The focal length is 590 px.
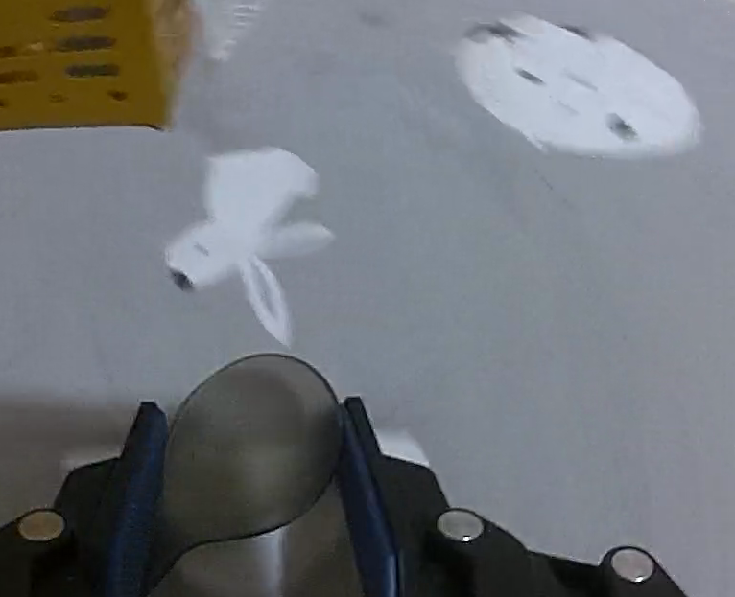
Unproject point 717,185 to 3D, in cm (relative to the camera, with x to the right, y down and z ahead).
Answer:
(13.9, -4.0, 19.9)

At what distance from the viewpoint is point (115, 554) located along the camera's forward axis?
0.07 meters

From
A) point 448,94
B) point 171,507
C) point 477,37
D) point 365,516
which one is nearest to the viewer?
point 365,516

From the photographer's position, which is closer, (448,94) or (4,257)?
(4,257)

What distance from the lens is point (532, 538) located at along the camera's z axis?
12.0 centimetres

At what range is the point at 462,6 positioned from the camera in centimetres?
24.6

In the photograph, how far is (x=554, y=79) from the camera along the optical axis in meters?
0.22

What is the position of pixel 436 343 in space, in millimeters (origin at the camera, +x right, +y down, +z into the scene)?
(17, 11, 146)

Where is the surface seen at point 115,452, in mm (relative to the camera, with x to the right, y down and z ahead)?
(-54, 35, 118)

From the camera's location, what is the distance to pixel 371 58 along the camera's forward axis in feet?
0.70

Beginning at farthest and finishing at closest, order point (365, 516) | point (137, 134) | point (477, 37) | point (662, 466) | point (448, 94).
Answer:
point (477, 37) → point (448, 94) → point (137, 134) → point (662, 466) → point (365, 516)

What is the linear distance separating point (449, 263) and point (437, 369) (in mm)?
33

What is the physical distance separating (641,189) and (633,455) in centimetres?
9.8

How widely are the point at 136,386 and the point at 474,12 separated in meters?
0.22

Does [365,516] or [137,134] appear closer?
[365,516]

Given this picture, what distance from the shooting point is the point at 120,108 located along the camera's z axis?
17.6 centimetres

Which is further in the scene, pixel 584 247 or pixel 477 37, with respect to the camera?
pixel 477 37

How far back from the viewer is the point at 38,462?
113 millimetres

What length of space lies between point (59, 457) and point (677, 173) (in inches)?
8.65

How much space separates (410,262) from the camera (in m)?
0.16

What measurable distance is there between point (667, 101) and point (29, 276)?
10.08 inches

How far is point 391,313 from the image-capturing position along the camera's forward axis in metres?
0.15

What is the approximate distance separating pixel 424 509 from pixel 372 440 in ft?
0.07
